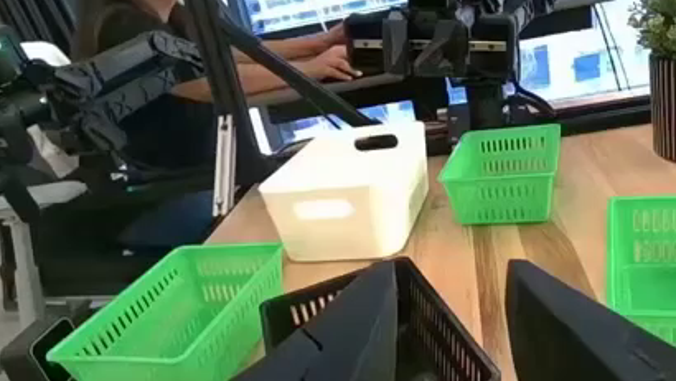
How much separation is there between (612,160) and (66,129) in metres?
0.707

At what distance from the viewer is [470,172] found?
0.582 m

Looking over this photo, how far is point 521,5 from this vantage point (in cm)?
55.4

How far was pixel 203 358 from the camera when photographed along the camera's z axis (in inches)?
13.50

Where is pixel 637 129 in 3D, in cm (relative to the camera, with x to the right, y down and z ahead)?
(39.5, -8.1, 66.3)

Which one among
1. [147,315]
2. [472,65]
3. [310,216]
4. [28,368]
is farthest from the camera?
[472,65]

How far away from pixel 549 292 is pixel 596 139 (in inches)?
25.77

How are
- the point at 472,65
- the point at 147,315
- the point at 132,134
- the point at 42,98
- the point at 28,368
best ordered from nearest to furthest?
the point at 28,368
the point at 147,315
the point at 472,65
the point at 42,98
the point at 132,134

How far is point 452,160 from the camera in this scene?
21.50 inches

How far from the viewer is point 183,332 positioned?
450 millimetres

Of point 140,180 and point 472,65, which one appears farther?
point 140,180

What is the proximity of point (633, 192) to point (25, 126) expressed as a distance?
0.717m

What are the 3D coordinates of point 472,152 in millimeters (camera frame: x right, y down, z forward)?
(153, -43, 592)

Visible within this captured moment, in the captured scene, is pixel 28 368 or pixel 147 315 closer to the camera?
pixel 28 368

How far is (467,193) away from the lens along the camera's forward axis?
1.675ft

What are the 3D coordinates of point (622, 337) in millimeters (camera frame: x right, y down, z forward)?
(38, 20, 67)

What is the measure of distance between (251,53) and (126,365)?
1.545ft

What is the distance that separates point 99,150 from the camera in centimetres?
79.3

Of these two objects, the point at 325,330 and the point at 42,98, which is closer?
the point at 325,330

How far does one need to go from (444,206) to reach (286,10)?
2477 millimetres

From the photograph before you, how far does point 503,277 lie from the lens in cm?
43.2

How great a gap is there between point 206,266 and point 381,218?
0.505 feet

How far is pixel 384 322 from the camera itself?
0.259 ft
